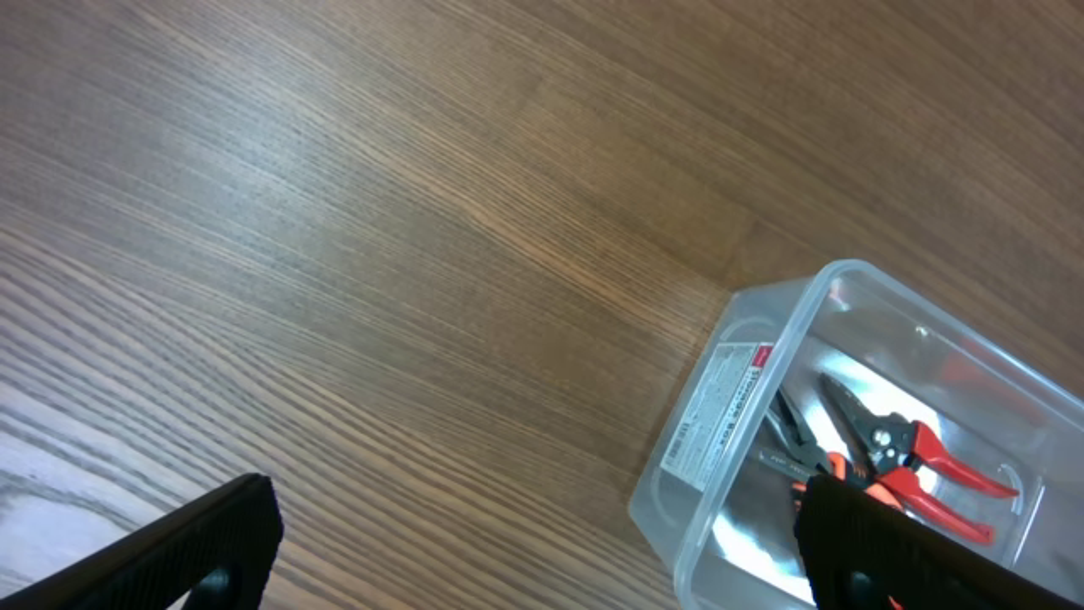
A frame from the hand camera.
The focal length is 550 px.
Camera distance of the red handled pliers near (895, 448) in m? approximately 0.361 m
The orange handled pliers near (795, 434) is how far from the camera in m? approximately 0.353 m
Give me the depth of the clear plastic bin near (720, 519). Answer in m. approximately 0.350 m
